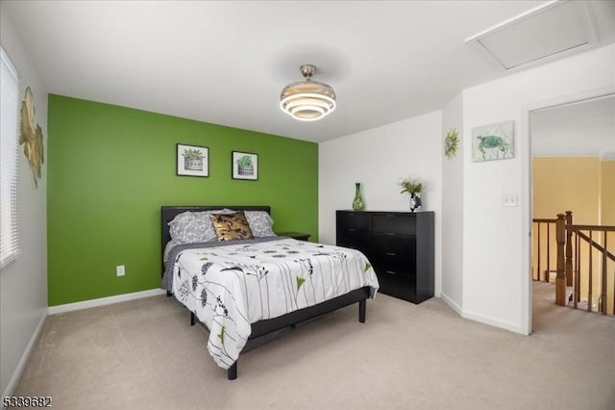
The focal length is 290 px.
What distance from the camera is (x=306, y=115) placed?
2.39 meters

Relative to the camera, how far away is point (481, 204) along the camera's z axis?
286cm

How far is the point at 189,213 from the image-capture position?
3600 mm

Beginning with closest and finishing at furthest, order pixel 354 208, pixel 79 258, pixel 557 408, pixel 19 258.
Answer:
pixel 557 408 < pixel 19 258 < pixel 79 258 < pixel 354 208

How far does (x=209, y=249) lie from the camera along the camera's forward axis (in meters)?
2.97

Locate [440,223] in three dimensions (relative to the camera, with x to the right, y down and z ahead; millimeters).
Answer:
(1692, 238, 3629)

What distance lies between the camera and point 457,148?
317 cm

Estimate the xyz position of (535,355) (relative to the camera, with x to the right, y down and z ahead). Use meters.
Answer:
(1.76, 1.16, 2.20)

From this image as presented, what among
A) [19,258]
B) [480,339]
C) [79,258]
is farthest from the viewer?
[79,258]

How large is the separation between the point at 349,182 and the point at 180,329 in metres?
3.32

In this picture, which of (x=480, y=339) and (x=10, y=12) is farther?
(x=480, y=339)

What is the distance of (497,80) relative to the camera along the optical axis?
2.72 m

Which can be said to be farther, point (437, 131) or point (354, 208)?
point (354, 208)

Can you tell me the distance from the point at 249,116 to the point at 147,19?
204 centimetres

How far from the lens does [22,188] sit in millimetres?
2105

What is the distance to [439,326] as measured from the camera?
2.73m

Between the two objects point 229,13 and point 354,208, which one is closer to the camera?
point 229,13

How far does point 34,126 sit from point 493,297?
4412 millimetres

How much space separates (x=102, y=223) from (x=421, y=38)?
3.71m

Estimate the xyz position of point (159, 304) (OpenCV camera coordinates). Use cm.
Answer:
(-172, 115, 331)

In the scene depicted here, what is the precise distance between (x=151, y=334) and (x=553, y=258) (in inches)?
262

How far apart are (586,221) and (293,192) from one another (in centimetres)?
558

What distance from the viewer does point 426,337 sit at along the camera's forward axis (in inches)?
98.7
